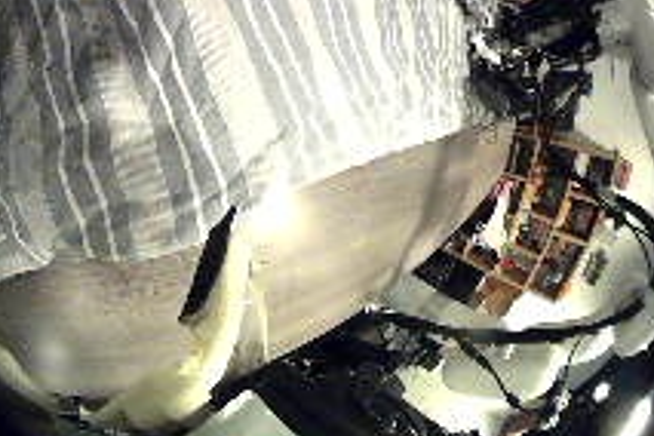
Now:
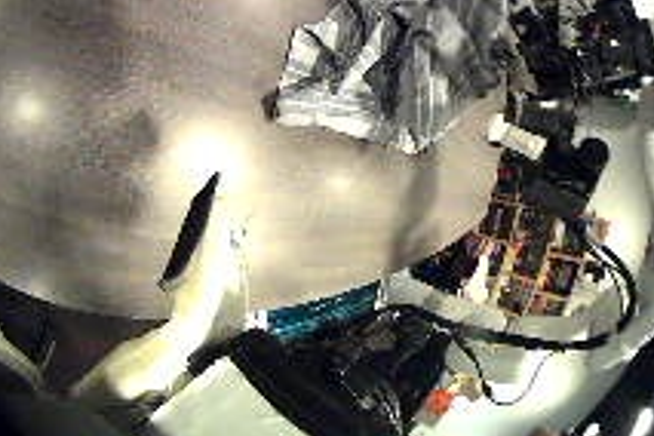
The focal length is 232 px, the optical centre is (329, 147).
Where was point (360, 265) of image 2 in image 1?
[314, 321]
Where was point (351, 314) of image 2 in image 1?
hidden
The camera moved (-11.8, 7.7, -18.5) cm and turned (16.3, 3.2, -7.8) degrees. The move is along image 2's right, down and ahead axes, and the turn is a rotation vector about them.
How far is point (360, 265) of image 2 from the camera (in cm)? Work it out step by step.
Match in image 1: (314, 321)
Lens distortion: too large to triangulate
Depth by eye ≈ 36.2 cm
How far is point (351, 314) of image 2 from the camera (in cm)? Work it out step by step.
Match in image 1: hidden, so can't triangulate
Depth by eye ≈ 50.2 cm
